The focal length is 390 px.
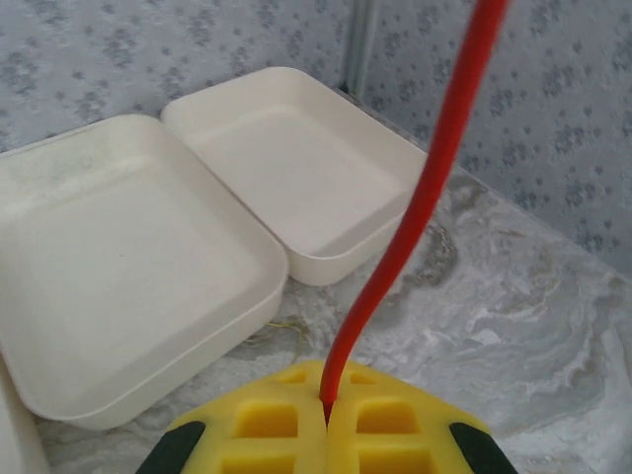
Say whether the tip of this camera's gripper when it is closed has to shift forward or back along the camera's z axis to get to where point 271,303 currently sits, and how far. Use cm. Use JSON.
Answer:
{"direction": "forward", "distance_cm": 29.9}

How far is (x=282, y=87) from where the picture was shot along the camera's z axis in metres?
0.67

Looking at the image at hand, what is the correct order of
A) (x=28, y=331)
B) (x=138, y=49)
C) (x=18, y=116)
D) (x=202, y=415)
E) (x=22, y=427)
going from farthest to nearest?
(x=138, y=49) > (x=18, y=116) > (x=28, y=331) > (x=22, y=427) > (x=202, y=415)

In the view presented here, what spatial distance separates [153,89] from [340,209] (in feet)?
1.04

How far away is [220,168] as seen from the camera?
58.7cm

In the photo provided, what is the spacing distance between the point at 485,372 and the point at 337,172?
35.0 cm

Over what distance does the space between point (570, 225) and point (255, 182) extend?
19.96 inches

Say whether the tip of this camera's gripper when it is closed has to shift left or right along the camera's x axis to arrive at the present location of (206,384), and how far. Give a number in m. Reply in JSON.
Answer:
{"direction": "left", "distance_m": 0.118}

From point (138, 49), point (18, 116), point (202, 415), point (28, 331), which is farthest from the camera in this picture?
point (138, 49)

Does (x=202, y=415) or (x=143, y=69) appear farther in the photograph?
(x=143, y=69)

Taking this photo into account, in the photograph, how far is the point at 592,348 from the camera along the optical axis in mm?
458

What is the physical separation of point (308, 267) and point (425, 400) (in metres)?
0.36

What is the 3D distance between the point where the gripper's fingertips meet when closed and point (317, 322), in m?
0.36

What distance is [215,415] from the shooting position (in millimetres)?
66

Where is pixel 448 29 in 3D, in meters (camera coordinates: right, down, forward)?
(0.206, -0.335, 0.618)

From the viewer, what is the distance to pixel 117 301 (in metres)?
0.44

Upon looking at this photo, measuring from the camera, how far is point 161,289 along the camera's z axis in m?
0.45

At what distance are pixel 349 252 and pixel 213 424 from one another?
36.1 centimetres

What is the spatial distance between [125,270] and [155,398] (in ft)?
0.56

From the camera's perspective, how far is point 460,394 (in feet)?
1.34

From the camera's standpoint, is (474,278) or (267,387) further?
(474,278)

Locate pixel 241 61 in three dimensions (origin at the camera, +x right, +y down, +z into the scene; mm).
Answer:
(-127, -282, 619)

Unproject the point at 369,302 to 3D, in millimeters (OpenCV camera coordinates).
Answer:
(8, 11, 65)

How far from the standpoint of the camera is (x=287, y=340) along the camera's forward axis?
16.98 inches

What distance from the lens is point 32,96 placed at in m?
0.45

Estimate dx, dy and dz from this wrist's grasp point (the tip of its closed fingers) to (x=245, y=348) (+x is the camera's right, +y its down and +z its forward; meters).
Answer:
(-0.083, 0.085, 0.328)
